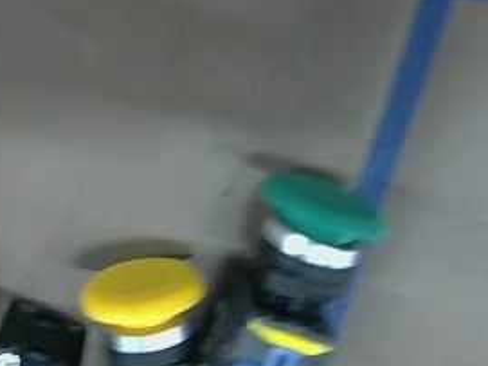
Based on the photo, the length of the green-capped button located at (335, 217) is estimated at 0.04m.
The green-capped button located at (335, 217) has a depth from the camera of 0.24m.
